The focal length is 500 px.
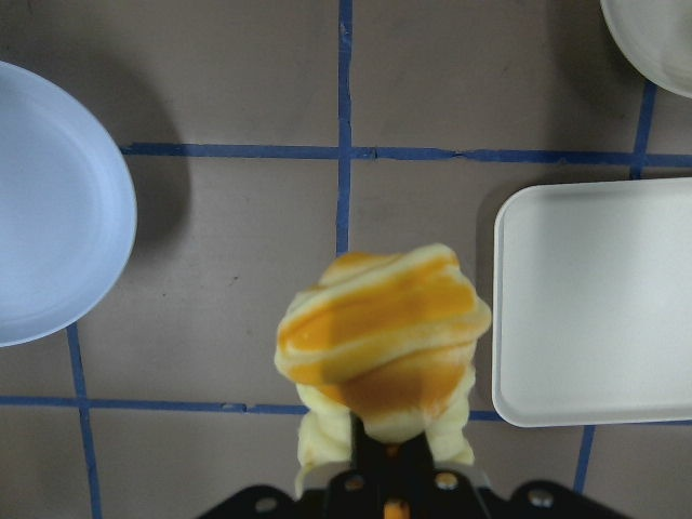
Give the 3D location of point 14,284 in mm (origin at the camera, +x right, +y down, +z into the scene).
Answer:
(-298, 25, 438)

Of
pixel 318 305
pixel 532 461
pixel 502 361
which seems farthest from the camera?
pixel 532 461

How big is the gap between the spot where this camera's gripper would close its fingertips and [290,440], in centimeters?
35.2

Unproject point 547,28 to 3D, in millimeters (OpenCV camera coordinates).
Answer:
(149, -173, 380)

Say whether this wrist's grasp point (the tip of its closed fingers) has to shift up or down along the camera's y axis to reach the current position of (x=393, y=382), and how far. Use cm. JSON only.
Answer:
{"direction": "up", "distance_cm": 2.5}

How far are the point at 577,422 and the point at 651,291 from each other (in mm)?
136

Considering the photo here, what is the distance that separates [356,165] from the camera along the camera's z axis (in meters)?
0.411

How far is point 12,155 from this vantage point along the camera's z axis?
0.413 m

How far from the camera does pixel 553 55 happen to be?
0.385 metres

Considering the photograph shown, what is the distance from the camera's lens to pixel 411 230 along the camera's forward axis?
42.5 centimetres

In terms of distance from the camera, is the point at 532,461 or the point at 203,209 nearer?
the point at 203,209

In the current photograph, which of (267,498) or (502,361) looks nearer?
(267,498)

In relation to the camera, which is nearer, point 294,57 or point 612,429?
point 294,57

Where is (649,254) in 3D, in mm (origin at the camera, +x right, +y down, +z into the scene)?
(252, -1, 424)

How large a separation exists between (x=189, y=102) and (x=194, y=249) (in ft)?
0.401

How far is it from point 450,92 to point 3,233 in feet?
1.302

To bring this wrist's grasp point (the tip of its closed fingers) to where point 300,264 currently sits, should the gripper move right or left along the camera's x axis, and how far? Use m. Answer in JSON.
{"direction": "left", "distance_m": 0.057}

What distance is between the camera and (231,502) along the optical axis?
106 mm

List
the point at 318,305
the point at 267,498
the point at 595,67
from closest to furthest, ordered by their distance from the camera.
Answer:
the point at 267,498, the point at 318,305, the point at 595,67

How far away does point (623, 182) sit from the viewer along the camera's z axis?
40.5 cm

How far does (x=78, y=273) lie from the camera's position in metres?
0.438

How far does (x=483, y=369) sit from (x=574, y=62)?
0.269 meters

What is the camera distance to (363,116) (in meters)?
0.400

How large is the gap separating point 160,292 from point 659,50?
0.450m

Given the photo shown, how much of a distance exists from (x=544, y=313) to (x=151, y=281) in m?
0.348

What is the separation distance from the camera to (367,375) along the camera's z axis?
0.138m

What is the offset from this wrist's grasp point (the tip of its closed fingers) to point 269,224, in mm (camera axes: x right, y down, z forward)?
(-81, -87, 267)
